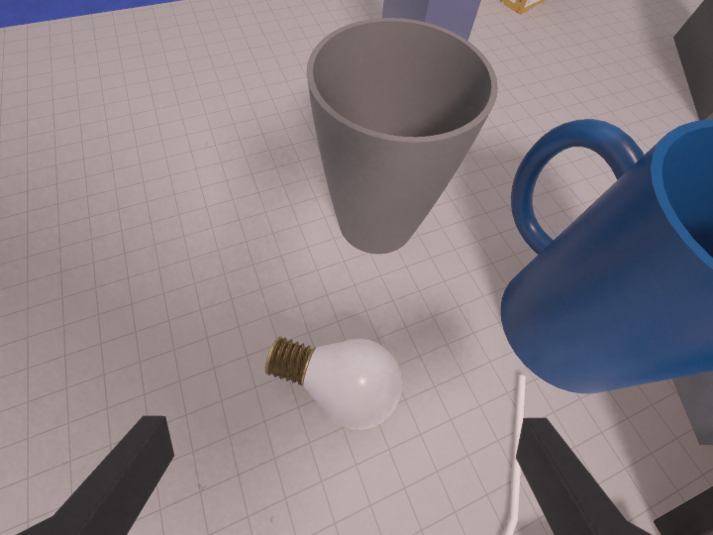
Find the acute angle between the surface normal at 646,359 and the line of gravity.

90 degrees

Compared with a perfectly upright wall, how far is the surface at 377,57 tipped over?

5 degrees

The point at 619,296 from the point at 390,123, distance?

122 millimetres

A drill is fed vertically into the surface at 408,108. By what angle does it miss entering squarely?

84 degrees

